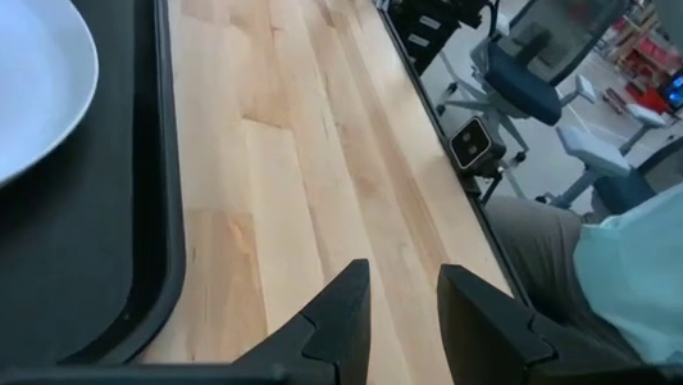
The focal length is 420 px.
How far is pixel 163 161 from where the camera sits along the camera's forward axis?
25.6 cm

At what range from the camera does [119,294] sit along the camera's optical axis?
206mm

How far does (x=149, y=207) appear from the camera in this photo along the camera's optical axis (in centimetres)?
24.1

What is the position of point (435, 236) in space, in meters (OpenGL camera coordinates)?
(0.080, -0.038, -0.349)

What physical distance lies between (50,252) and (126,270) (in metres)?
0.03

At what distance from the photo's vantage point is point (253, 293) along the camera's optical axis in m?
0.24

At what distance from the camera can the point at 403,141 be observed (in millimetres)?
412

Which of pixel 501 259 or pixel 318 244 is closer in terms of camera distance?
pixel 318 244

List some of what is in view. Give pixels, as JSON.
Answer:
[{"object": "seated person", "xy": [672, 253]}]

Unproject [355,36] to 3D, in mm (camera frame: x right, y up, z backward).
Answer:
(18, 186, -502)

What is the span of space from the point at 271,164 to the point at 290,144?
0.03 metres

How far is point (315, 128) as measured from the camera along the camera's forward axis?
0.36m

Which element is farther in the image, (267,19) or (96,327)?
(267,19)

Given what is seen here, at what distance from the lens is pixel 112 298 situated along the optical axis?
0.20m

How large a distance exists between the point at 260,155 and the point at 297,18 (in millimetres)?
220

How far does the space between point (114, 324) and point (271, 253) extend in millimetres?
92

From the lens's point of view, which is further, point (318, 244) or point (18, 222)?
point (318, 244)

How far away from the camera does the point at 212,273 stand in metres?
0.23
